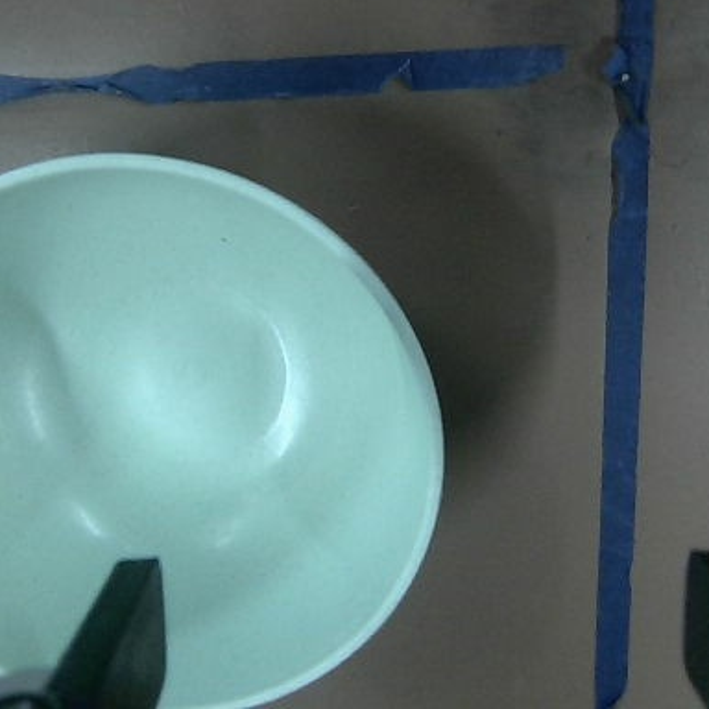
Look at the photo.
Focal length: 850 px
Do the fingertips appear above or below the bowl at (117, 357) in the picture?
below
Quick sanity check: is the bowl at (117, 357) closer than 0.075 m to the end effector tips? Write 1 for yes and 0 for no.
0
